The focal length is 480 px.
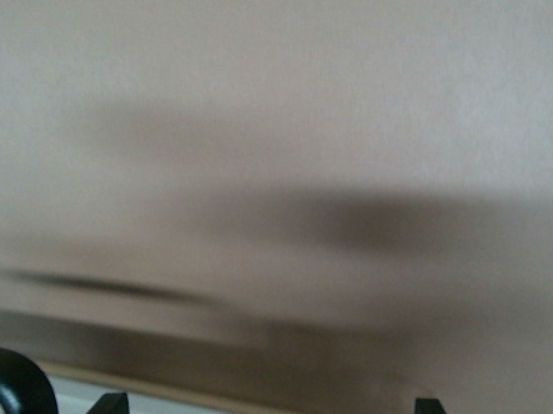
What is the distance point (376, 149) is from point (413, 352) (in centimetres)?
11.2

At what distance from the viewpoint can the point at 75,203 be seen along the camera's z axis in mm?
321

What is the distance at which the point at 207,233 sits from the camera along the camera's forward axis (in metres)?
0.290

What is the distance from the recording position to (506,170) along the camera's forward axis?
0.231 m

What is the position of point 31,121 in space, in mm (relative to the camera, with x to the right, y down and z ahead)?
(-158, -55, 326)

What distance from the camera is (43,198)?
0.330 meters

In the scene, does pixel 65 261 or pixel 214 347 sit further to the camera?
pixel 65 261

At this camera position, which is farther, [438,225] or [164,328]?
[164,328]

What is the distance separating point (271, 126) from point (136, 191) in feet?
0.317

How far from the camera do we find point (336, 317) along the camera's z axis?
26.8 centimetres

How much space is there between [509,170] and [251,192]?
0.137m

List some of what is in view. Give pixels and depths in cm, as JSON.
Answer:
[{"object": "handle", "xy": [23, 387], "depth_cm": 19.0}]

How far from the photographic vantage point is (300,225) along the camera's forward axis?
0.886ft

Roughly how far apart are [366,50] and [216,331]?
0.183 meters

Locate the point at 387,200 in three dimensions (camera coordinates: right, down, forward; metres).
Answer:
(0.059, -0.003, 0.252)

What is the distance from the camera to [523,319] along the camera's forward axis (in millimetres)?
234

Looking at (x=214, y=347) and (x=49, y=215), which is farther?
(x=49, y=215)

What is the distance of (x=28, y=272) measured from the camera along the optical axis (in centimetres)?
34.1
